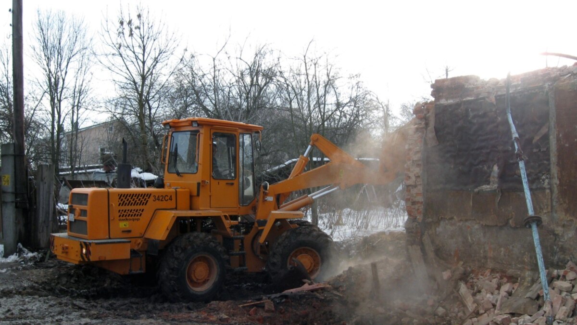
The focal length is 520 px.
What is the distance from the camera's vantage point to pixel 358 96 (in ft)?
56.1

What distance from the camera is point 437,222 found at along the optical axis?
7.85 metres

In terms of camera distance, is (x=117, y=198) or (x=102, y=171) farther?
(x=102, y=171)

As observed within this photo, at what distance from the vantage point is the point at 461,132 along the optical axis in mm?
7605

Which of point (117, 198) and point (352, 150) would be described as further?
point (352, 150)

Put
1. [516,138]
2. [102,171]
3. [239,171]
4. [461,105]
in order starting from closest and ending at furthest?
1. [516,138]
2. [461,105]
3. [239,171]
4. [102,171]

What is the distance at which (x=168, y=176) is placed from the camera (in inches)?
359

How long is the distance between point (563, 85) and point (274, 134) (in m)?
12.1

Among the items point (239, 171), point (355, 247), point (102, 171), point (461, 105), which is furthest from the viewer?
point (102, 171)

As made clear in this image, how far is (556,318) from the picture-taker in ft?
18.3

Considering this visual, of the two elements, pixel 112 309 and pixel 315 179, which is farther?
pixel 315 179

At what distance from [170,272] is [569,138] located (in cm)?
581

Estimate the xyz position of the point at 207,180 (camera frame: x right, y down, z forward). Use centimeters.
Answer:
(-136, 30, 878)

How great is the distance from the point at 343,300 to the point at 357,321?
666 millimetres

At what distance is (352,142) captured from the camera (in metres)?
17.1

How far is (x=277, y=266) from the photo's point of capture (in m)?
8.91

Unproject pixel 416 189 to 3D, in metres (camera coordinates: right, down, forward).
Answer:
(1.99, 0.43, 8.12)

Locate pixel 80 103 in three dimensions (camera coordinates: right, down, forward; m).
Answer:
(-10.30, -2.91, 25.77)

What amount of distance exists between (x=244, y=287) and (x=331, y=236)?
13.4 feet

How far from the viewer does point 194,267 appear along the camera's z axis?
27.0 ft

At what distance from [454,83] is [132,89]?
15782 mm

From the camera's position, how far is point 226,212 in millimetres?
9016

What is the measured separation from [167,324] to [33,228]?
271 inches
